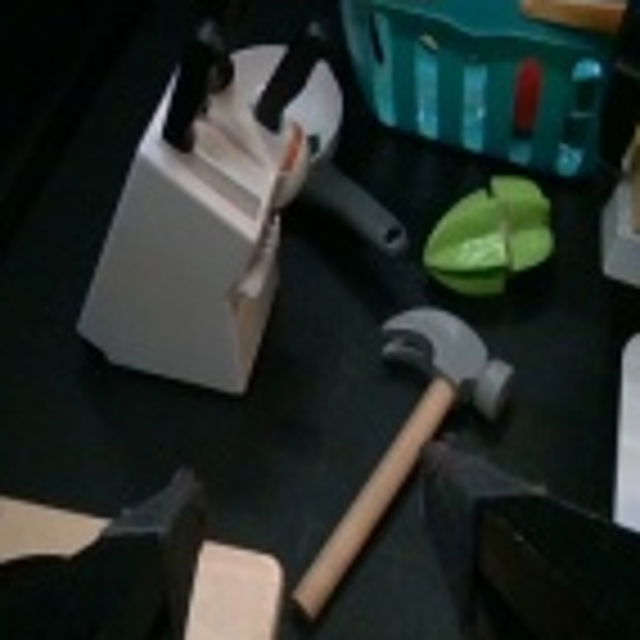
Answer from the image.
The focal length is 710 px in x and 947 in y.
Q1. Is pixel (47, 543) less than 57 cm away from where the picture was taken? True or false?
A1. True

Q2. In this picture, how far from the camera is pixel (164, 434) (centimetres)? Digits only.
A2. 45.4

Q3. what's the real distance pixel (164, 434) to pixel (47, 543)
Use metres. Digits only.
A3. 0.187

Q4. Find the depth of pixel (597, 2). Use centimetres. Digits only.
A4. 44.5

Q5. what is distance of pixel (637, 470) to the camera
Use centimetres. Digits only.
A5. 39.4

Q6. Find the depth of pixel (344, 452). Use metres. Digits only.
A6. 0.442

